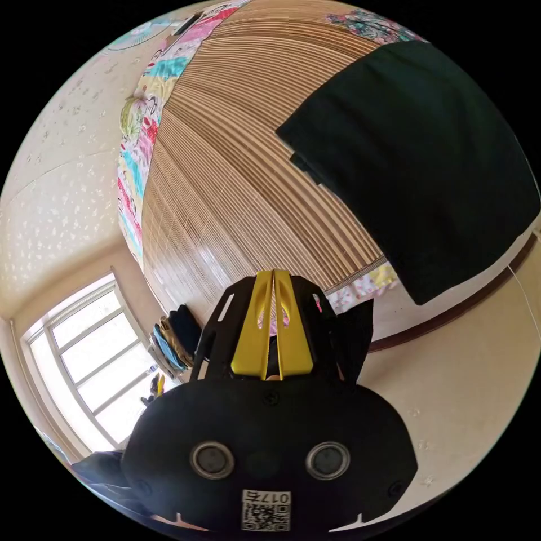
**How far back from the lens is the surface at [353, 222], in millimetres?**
about 230 mm

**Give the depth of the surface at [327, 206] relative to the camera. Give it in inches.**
about 9.5 in

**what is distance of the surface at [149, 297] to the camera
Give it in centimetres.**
about 165.8 cm

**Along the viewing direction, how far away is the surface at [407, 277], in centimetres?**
about 17.0 cm

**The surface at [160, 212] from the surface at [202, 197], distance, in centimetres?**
about 36.2 cm

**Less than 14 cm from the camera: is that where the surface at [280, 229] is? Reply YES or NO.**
NO

